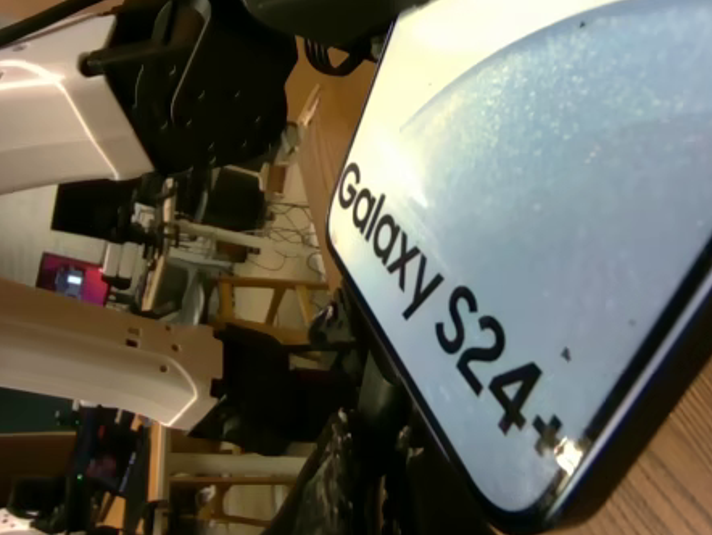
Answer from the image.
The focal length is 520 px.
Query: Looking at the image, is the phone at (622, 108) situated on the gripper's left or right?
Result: Right
